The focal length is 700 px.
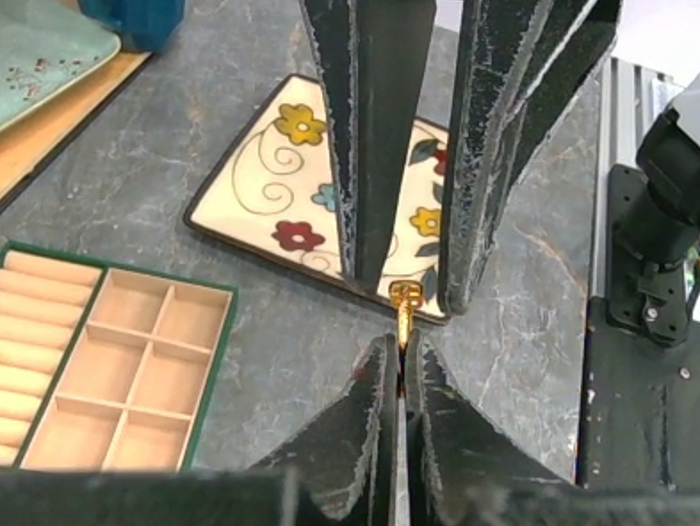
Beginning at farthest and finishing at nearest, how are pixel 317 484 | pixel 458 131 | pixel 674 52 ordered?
pixel 674 52
pixel 458 131
pixel 317 484

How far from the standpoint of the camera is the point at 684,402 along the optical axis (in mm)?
514

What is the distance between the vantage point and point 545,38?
12.4 centimetres

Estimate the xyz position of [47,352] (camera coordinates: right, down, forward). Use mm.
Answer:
(-183, 54, 438)

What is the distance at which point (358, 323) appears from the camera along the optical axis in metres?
0.514

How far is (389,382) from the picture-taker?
0.368 ft

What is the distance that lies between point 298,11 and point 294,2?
0.052 feet

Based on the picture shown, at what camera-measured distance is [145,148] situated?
1.918 feet

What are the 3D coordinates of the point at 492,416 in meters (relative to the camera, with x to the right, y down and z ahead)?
(0.100, 0.108, 0.484)

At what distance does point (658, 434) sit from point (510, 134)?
17.29 inches

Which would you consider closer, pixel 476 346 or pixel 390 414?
pixel 390 414

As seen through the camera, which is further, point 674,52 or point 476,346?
point 674,52

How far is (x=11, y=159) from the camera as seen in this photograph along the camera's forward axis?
535mm

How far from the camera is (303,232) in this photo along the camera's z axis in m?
0.544

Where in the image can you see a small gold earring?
(406, 304)

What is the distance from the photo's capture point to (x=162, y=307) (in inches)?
18.72

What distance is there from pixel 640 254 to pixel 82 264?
44.0cm

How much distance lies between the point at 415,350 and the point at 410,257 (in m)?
0.420
